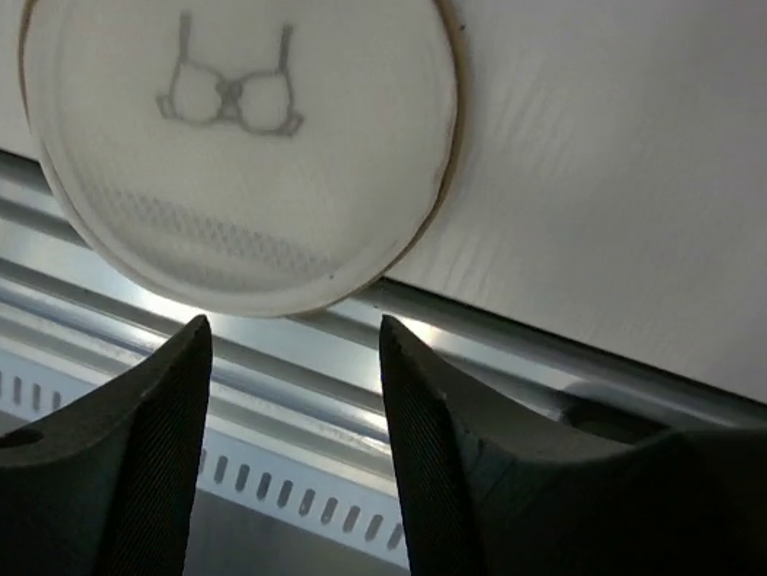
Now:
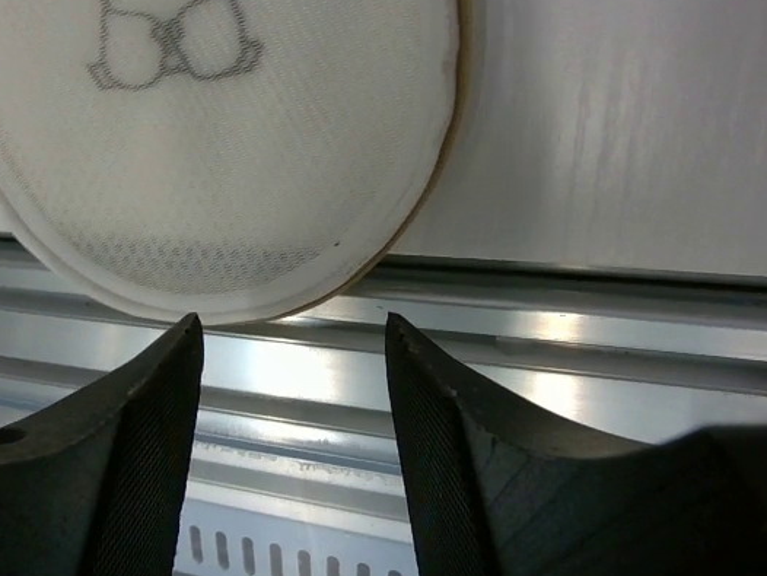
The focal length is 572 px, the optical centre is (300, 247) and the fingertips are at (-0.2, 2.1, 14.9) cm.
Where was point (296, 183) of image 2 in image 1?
[307, 224]
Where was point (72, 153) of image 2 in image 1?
[126, 157]
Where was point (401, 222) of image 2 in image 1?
[383, 268]
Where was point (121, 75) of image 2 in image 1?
[183, 110]
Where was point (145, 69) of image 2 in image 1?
[204, 111]
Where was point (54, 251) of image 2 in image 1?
[96, 234]
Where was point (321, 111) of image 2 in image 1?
[339, 179]
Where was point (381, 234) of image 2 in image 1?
[366, 274]
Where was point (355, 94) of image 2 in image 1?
[365, 174]
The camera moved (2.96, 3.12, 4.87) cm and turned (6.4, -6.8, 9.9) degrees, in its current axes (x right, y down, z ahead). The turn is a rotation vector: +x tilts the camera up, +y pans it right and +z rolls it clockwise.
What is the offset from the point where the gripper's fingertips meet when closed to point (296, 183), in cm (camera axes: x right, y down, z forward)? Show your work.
Match in image 1: (307, 224)
Lens distortion: small
Corrected for the turn = (307, 224) rotated by (-6.4, 6.8, -9.9) degrees = (377, 281)
Shift in y = 281 - 183 = 98 px
Pixels from centre = 281 - 247 = 34 px
Depth = (focal length * move down - pixels from centre * move ahead) / shift = (572 * 3.12 - 34 * 4.87) / 98 = (1784.64 - 165.58) / 98 = 1619.06 / 98 = 16.5 cm
Right of the camera = (x - centre x) * depth / focal length = (296 - 300) * 16.5 / 572 = -0.1 cm
Down from the camera = (y - centre y) * depth / focal length = (183 - 247) * 16.5 / 572 = -1.8 cm
From the fingertips = (right, down, depth) - fingertips = (-0.1, -1.8, 16.5) - (-0.2, 2.1, 14.9) = (0.1, -3.9, 1.6) cm
Between the fingers? no
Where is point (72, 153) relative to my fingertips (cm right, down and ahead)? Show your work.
Match in image 1: (126, 157)
Lens distortion: small
Corrected for the turn = (126, 157) rotated by (-6.4, 6.8, -9.9) degrees = (192, 247)
Shift in x = 192 - 72 = 120 px
Pixels from centre = 192 - 300 = -108 px
Depth = (focal length * move right - pixels from centre * move ahead) / shift = (572 * 2.96 - (-108) * 4.87) / 120 = (1693.12 - (-525.96)) / 120 = 2219.08 / 120 = 18.5 cm
Right of the camera = (x - centre x) * depth / focal length = (72 - 300) * 18.5 / 572 = -7.4 cm
Down from the camera = (y - centre y) * depth / focal length = (153 - 247) * 18.5 / 572 = -3.0 cm
From the fingertips = (right, down, depth) - fingertips = (-7.4, -3.0, 18.5) - (-0.2, 2.1, 14.9) = (-7.2, -5.1, 3.6) cm
Between the fingers? no
